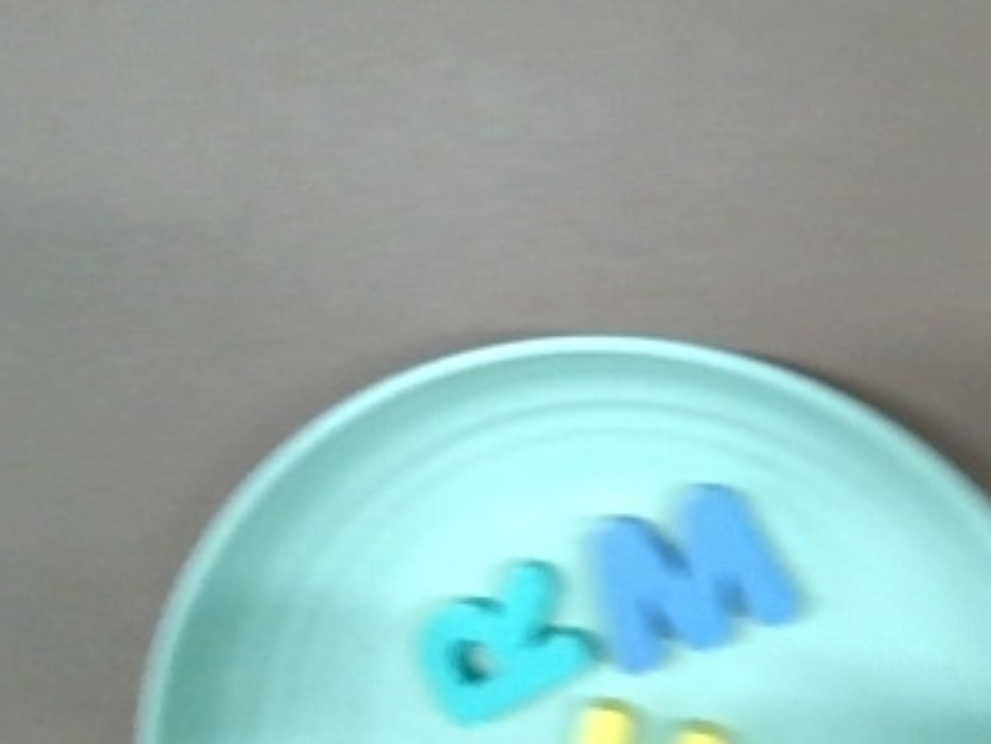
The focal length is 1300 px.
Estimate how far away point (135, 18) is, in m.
0.27
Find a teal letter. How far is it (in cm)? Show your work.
Position in the image: (502, 655)
Endpoints: (430, 684), (553, 616)
Size in pixels = sqrt((553 - 430)^2 + (684 - 616)^2) = 141 px
True size: about 3.0 cm
Distance from the camera = focal length * true size / size in pixels = 1300 * 3.0 / 141 = 27.7 cm
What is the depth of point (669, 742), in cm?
27.4
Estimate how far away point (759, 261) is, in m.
0.26
